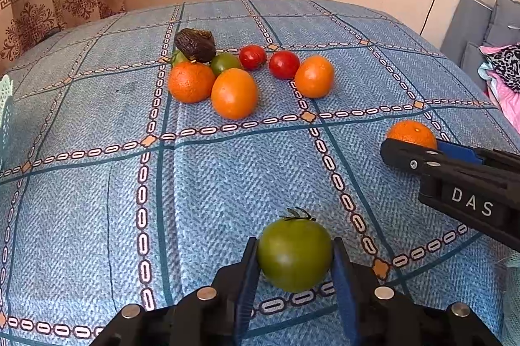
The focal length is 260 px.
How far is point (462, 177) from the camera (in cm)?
8.8
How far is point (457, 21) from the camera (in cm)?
104.4
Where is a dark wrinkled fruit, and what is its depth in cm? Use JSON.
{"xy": [195, 44], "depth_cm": 17.9}
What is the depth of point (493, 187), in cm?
7.7
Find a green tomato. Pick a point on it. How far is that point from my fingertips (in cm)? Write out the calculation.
Where the fingertips would meet: pixel (292, 249), depth ≈ 13.1 cm
Green tomato: pixel (295, 255), depth ≈ 10.2 cm
Forward = object depth − fingertip depth = 10.2 − 13.1 = -2.9 cm
Right of the fingertips ≈ 0.1 cm
Down from the fingertips ≈ -0.5 cm
Total distance = √(forward² + right² + down²) = √((-2.9)² + 0.1² + (-0.5)²) = 2.9 cm
